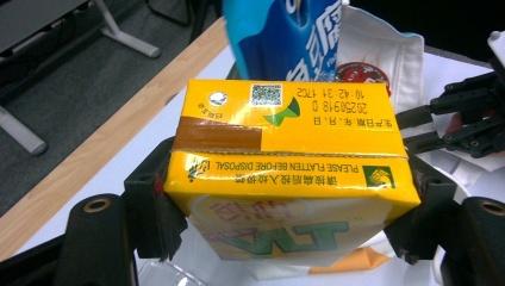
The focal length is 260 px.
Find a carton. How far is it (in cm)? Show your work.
Position in the image: (288, 184)
Endpoints: (168, 170), (411, 176)
Size in pixels = √((411 - 168)² + (176 - 170)²) = 243 px
Real size ≈ 6.4 cm
Distance = focal length · real size / size in pixels = 260 · 6.4 / 243 = 6.8 cm
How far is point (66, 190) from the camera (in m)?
0.353
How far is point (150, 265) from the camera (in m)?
0.272
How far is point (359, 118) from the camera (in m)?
0.075
